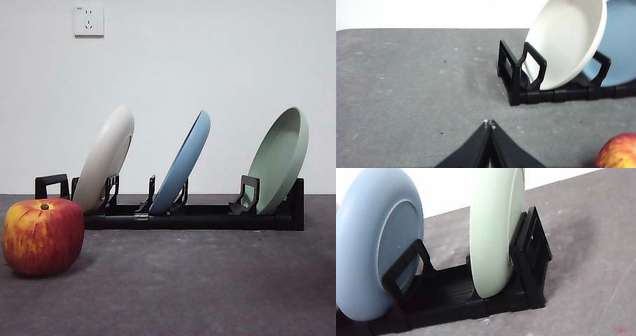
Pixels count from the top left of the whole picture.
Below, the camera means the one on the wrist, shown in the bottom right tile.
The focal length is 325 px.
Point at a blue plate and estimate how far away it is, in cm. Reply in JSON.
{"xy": [374, 240], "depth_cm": 34.7}
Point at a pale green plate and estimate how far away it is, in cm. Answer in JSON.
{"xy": [496, 213], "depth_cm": 29.1}
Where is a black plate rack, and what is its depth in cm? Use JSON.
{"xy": [454, 290], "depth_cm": 46.0}
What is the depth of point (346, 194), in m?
0.32
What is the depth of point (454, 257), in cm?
57.7
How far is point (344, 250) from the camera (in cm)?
31.9
